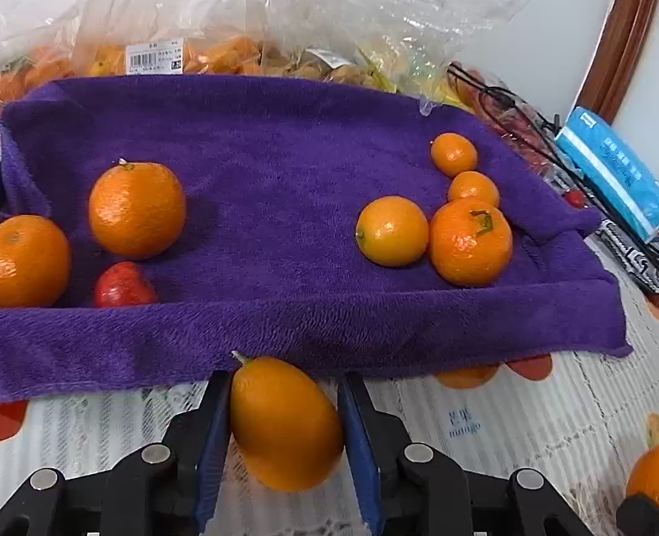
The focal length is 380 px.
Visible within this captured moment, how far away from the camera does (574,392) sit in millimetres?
165

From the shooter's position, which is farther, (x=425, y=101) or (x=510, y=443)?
(x=425, y=101)

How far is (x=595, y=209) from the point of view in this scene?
0.201 metres

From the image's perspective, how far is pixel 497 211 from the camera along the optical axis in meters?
0.171

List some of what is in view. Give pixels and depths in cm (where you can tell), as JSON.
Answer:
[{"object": "blue tissue pack", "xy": [613, 172]}, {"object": "oval orange fruit", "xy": [286, 428], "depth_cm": 9.5}, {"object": "purple towel", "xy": [280, 178], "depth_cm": 21.4}, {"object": "red fruit", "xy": [123, 286], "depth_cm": 11.6}]

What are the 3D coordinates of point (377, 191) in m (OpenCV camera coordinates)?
(0.030, -0.047, 0.229)

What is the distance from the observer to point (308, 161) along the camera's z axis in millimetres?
236

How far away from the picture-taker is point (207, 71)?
0.272m

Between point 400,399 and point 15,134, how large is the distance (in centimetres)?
22.0

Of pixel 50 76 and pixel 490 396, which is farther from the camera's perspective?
pixel 50 76

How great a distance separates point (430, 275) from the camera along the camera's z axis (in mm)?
187

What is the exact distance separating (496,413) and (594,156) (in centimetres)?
33.5

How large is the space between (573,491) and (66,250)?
0.791ft

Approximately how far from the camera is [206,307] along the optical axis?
0.105 metres

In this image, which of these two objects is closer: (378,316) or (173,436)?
(173,436)

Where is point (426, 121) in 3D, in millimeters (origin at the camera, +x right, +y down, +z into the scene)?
(82, -120, 289)

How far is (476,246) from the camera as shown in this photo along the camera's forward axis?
164 mm

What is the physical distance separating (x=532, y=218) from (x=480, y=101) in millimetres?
168
